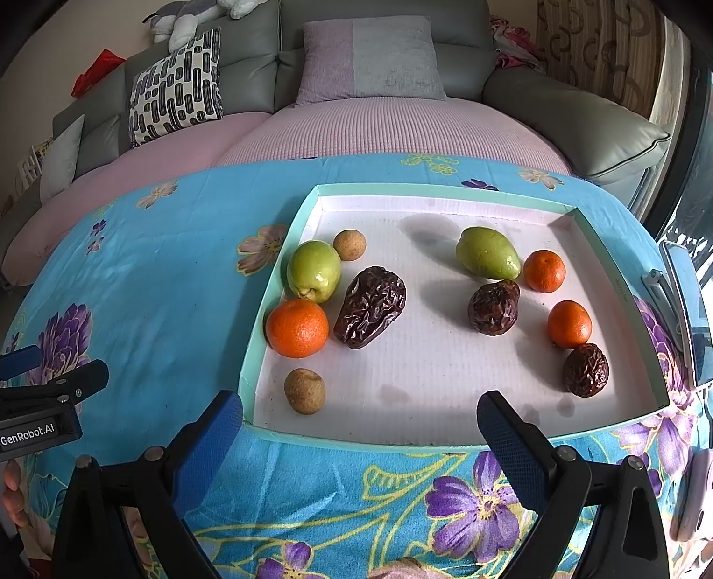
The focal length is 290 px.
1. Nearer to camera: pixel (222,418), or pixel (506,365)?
pixel (222,418)
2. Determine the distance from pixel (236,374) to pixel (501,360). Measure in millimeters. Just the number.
180
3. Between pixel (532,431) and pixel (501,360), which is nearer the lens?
pixel (532,431)
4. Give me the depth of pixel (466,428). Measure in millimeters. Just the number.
145
